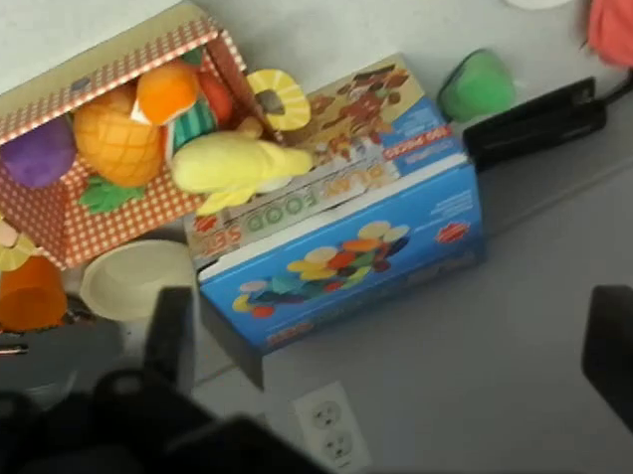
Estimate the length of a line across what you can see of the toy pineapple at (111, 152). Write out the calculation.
True size ≈ 6.4 cm
Edge pixels: (99, 176), (131, 118)
Apparent size = √((131 − 99)² + (176 − 118)²) = 66 px
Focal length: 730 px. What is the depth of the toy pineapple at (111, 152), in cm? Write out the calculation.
Distance from the camera = focal length × true size / apparent size = 730 × 6.4 / 66 = 70.8 cm
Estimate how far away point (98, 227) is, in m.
0.759
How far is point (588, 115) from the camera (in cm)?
86.0
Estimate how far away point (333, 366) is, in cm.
90.3
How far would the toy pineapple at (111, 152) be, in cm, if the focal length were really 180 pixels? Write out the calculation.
Distance from the camera = focal length × true size / apparent size = 180 × 6.4 / 66 = 17.5 cm
